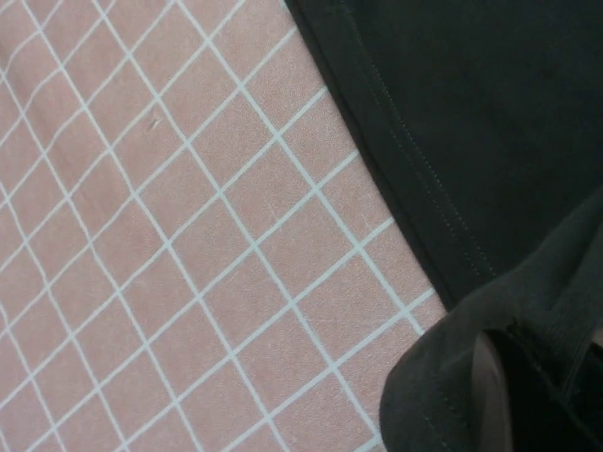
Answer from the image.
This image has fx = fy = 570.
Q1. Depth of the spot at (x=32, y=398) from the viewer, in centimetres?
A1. 38.6 cm.

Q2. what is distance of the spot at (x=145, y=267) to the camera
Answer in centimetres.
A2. 35.1 cm.

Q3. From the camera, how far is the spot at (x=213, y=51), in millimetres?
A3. 340 mm.

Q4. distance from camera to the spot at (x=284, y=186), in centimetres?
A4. 31.0 cm.

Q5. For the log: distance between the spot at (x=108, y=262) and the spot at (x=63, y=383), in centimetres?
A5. 8.6 cm.

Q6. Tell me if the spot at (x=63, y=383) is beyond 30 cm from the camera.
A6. Yes.

